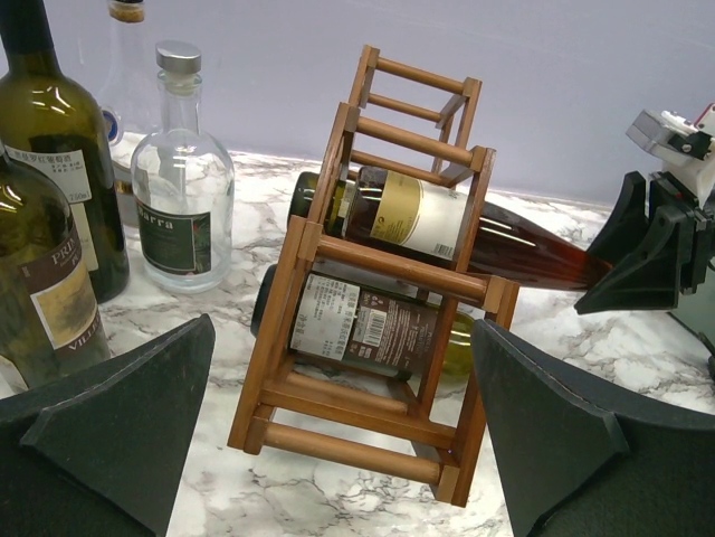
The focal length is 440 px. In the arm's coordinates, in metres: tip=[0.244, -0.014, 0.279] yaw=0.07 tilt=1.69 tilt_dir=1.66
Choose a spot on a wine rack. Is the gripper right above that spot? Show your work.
Wine rack: pixel (380, 270)
Going straight down, the gripper lands: below the picture
Error right in the picture ≈ 0.028 m
Error up in the picture ≈ 0.081 m
Picture right, in the arm's axes = (cos(yaw), sin(yaw)) = (cos(0.07), sin(0.07)) = (0.998, 0.070)
Picture up, in the arm's axes = (-sin(yaw), cos(yaw)) = (-0.070, 0.998)
Move = error right × picture right + error up × picture up = 0.028 × (0.998, 0.070) + 0.081 × (-0.070, 0.998) = (0.022, 0.083) m
New position = tip + move = (0.244, -0.014) + (0.022, 0.083) = (0.266, 0.069) m
Distance to move = √(0.022² + 0.083²) = 0.086 m
Lined up (within 0.02 m)? 0.086 ≥ 0.02, so no
